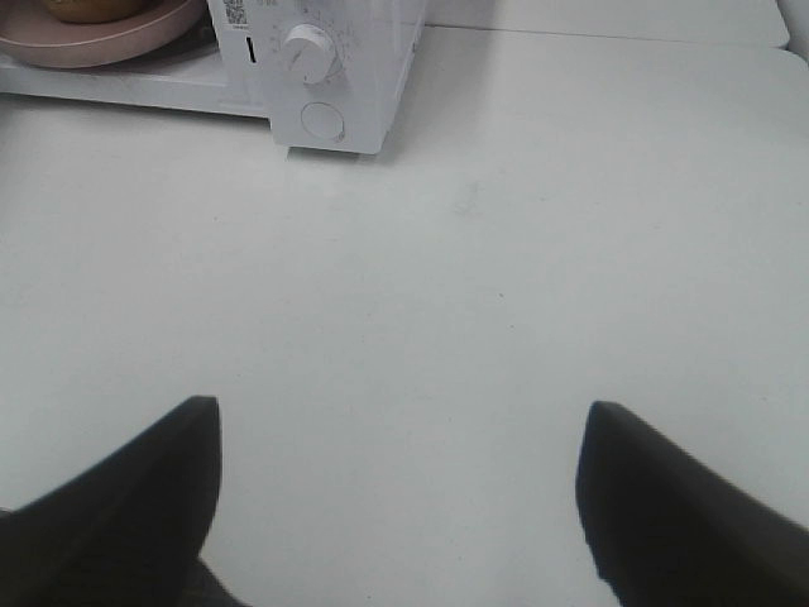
I need to move sideways to line up with the round button located at (307, 51), and the move is 0.060 meters left.
For the fingertips to be even with the round button located at (307, 51), the arm must advance 0.368 meters.
For the fingers to point right at the round button located at (307, 51), the wrist-cam view says move up.
